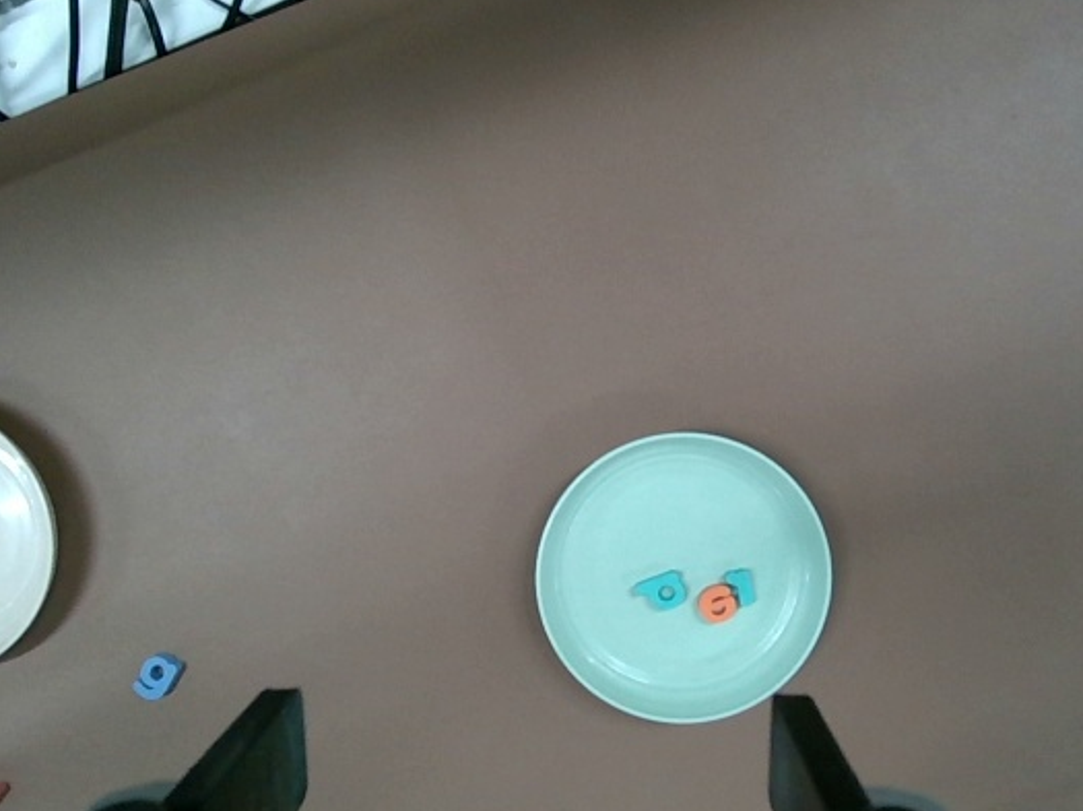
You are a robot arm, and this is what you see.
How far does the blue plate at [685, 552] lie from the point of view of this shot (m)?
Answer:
0.556 metres
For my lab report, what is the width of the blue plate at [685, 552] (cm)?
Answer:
19.8 centimetres
